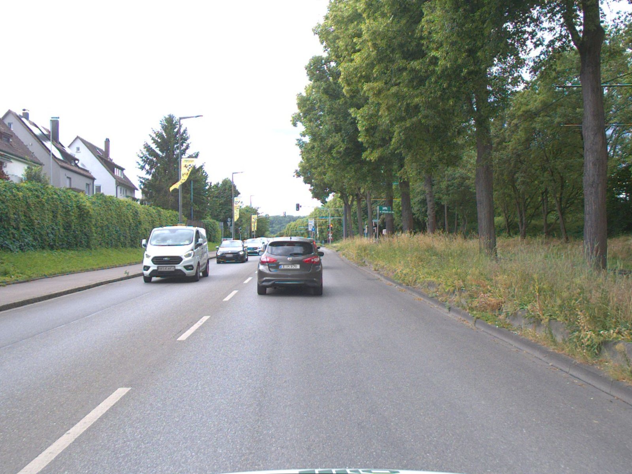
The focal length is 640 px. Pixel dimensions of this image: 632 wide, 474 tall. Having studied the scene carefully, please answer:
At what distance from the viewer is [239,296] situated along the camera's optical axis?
16.7m

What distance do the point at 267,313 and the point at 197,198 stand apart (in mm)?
65220

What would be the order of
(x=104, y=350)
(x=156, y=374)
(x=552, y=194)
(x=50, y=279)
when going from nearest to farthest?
(x=156, y=374), (x=104, y=350), (x=50, y=279), (x=552, y=194)

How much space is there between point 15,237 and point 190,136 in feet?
169

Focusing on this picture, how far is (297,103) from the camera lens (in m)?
37.1

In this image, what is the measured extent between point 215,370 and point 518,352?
4142 millimetres

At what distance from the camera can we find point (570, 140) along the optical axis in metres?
51.8

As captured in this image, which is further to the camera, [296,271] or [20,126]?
[20,126]

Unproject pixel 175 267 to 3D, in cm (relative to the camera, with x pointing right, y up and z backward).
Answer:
(-509, -106, -2307)

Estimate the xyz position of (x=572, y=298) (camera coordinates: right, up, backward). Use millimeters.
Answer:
(3667, -833, -9124)

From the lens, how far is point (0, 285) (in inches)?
779

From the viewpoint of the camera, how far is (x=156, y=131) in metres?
74.8

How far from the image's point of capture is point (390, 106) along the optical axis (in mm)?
17610

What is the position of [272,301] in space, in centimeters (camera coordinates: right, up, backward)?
(-105, -149, -1557)

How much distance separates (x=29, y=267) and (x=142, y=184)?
177ft

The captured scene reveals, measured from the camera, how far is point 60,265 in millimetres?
26618

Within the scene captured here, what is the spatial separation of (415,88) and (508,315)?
33.2ft

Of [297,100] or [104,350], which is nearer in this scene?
[104,350]

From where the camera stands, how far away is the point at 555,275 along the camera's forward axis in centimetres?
1018

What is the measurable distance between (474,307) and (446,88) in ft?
20.2

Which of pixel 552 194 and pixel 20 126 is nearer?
pixel 552 194

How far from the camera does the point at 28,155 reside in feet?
181

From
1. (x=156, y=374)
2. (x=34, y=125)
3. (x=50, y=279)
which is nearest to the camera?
(x=156, y=374)
